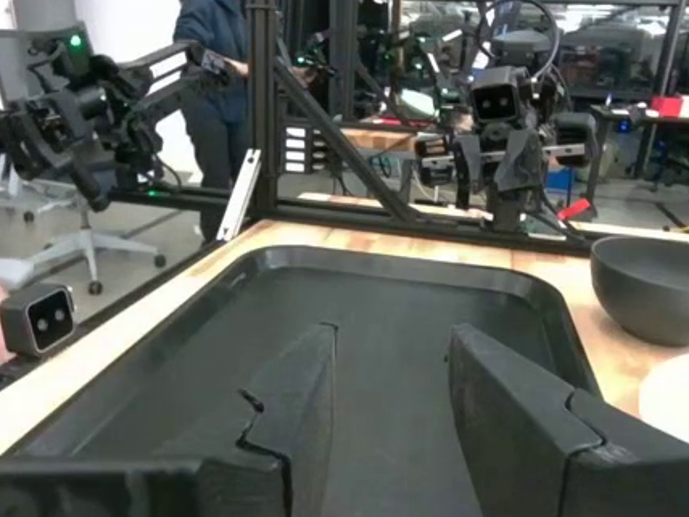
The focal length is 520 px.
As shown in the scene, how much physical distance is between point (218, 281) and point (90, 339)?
0.130m

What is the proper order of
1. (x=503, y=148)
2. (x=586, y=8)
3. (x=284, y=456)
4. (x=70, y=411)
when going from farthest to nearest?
(x=586, y=8) > (x=503, y=148) > (x=70, y=411) > (x=284, y=456)

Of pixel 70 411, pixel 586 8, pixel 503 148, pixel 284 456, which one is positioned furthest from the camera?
pixel 586 8

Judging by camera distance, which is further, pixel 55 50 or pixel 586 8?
pixel 586 8

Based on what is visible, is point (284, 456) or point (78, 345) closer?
point (284, 456)

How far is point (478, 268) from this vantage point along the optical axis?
0.602 meters

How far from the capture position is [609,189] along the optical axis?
12.294 feet

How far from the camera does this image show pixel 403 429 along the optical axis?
37.4cm

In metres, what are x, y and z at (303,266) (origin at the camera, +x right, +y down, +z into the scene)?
(-0.050, 0.010, 0.640)

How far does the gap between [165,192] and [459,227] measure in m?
0.502

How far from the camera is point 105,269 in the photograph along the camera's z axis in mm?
2579

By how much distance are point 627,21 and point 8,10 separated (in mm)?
3856

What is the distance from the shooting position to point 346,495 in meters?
0.319

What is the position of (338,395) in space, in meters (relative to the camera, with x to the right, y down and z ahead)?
(-0.004, 0.107, 0.407)

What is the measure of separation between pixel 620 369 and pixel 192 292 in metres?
0.423

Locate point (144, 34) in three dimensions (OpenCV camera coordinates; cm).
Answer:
(-133.3, -149.1, 350.0)

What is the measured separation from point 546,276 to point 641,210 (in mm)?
3231

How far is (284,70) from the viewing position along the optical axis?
0.743 metres

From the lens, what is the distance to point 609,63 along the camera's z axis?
349.0cm

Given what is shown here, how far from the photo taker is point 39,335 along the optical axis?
411 millimetres

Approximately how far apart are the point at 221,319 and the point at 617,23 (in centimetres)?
384.7

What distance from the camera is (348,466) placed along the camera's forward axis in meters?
0.341

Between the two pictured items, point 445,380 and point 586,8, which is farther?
point 586,8
